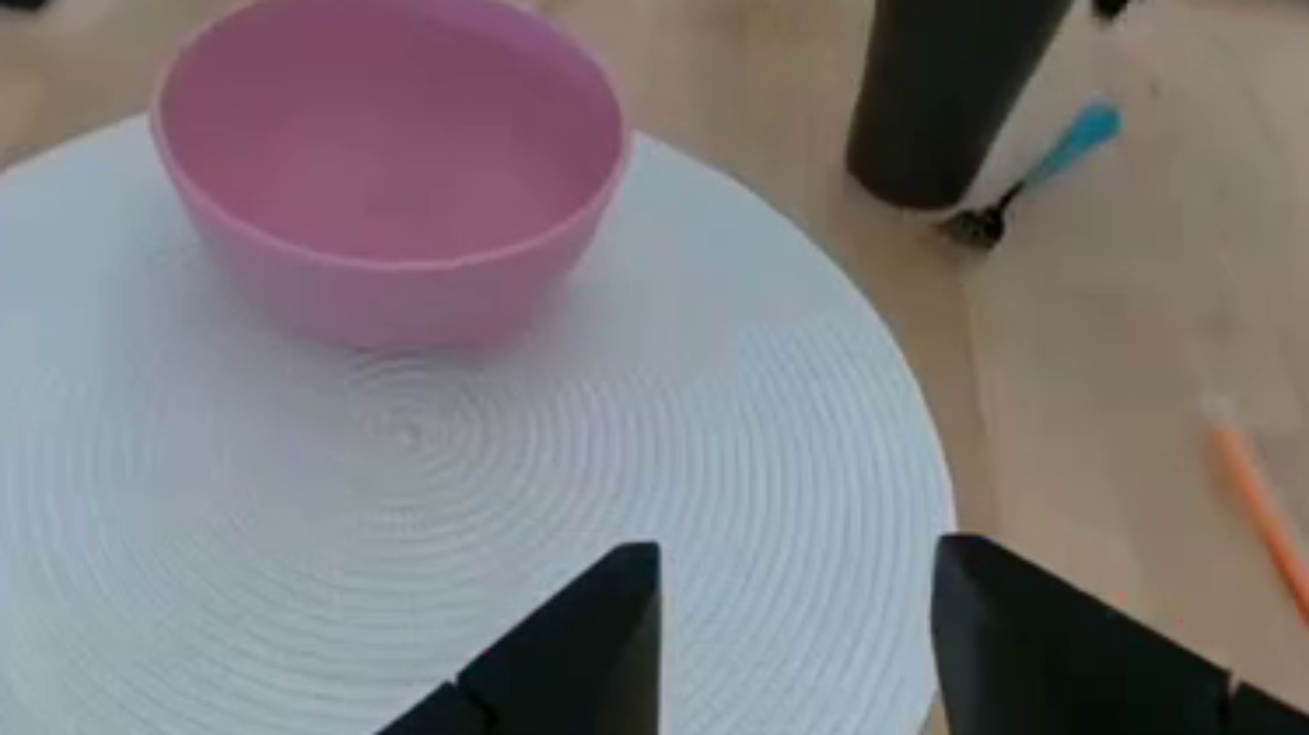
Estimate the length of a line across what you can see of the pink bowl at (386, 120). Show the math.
Real span: about 14.3 cm
Edges: (166, 166), (621, 166)
Apparent span = 621 - 166 = 455 px
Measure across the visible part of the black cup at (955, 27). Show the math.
Real span: about 6.7 cm
Edges: (876, 7), (1046, 50)
Apparent span = sqrt((1046 - 876)^2 + (50 - 7)^2) = 175 px
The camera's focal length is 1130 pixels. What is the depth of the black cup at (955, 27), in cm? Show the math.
Distance = focal length * real span / apparent span = 1130 * 6.7 / 175 = 43.3 cm
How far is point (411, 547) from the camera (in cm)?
33.9
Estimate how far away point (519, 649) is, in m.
0.078
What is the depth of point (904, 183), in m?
0.483
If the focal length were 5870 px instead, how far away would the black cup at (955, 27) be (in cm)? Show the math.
Distance = focal length * real span / apparent span = 5870 * 6.7 / 175 = 224.7 cm
